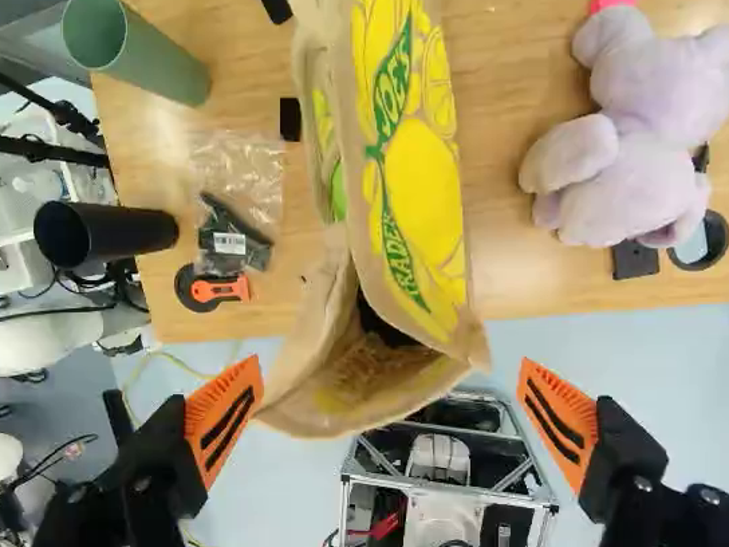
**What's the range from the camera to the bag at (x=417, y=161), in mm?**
380 millimetres

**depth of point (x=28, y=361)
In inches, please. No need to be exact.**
24 inches

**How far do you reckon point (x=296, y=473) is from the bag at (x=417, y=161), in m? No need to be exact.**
1.61 metres

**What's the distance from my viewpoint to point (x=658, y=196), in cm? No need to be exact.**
30 centimetres

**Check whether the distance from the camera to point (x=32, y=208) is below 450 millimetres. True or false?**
False

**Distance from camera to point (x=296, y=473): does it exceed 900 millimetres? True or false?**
True

